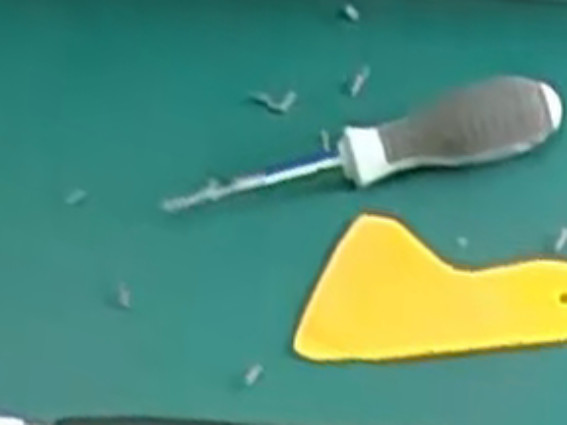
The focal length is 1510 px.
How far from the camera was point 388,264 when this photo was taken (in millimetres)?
564

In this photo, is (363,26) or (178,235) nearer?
(178,235)

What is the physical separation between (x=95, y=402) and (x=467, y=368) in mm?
135

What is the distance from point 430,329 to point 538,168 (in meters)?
0.092

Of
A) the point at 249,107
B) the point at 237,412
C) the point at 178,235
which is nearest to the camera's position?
the point at 237,412

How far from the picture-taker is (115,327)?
0.560 m

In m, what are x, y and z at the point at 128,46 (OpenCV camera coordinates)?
(-0.067, -0.073, 0.661)

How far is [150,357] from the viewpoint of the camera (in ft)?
1.795

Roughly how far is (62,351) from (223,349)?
63mm

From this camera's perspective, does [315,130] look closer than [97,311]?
No

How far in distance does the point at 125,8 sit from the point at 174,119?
7.9cm

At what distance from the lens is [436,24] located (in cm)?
66.8

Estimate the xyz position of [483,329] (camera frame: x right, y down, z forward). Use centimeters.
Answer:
(7.1, 4.2, 53.5)

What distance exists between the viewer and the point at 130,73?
0.650 m

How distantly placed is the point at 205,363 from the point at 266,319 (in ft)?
0.089

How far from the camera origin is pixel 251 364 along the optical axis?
536 millimetres

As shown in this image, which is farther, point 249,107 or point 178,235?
point 249,107

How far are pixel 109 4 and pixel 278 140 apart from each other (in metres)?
0.117

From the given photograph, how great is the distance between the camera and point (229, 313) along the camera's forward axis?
0.551m

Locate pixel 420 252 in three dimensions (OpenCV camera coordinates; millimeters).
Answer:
(51, 15, 564)

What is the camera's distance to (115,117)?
638 millimetres

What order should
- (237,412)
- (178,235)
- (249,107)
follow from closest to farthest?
1. (237,412)
2. (178,235)
3. (249,107)

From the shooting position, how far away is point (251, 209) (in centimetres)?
58.2
